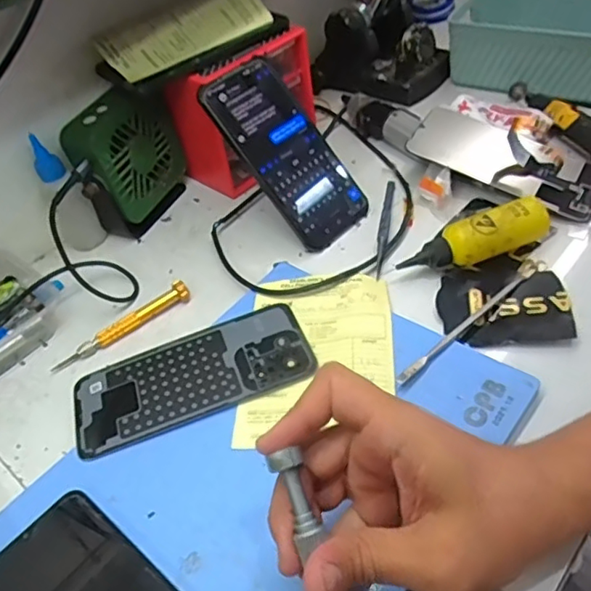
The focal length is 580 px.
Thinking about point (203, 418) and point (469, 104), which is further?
point (469, 104)

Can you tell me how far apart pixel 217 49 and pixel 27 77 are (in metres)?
0.16

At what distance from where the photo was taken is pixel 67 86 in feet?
1.66

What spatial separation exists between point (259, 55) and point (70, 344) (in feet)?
0.97

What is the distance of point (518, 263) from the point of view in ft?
1.50

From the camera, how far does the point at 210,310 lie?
0.47 meters

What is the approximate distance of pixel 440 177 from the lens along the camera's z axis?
1.664ft

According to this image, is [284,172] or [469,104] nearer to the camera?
[284,172]

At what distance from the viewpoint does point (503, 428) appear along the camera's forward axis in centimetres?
35.3

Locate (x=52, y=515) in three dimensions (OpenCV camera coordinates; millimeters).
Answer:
(-143, 129, 343)

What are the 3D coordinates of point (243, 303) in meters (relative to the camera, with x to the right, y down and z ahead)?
(-0.041, 0.007, 0.459)

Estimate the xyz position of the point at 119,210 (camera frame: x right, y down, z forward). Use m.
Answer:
(-0.156, -0.076, 0.518)

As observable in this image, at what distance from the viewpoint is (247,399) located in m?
0.39

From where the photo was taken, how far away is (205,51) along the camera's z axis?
20.19 inches

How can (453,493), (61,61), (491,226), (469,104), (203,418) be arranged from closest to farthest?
(453,493) → (203,418) → (491,226) → (61,61) → (469,104)

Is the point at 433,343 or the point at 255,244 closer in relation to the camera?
the point at 433,343

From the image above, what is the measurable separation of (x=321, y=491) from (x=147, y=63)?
1.259ft

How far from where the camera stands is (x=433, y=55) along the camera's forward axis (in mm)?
672

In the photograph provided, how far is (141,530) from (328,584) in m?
0.14

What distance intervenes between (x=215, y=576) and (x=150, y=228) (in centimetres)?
33.8

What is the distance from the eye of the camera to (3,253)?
50.6 centimetres

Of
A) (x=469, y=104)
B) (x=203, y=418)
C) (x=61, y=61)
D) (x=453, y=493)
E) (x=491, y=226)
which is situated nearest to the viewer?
(x=453, y=493)

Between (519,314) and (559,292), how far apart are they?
36mm
